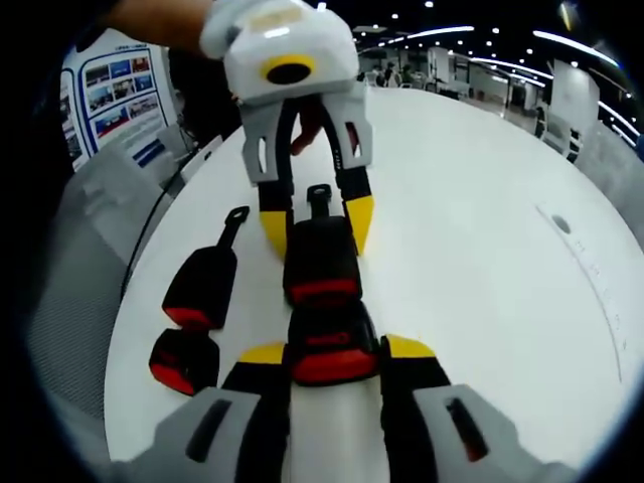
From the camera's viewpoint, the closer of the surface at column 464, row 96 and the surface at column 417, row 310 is the surface at column 417, row 310.
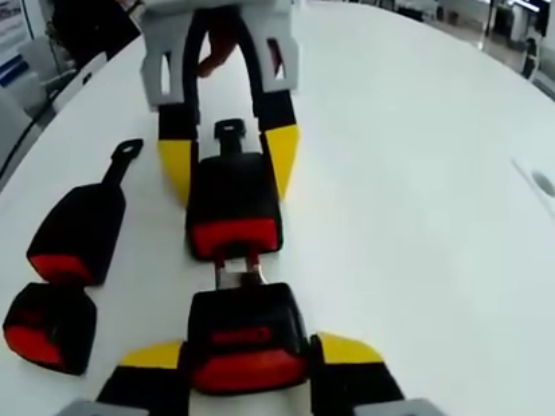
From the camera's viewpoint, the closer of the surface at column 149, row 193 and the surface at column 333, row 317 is the surface at column 333, row 317.
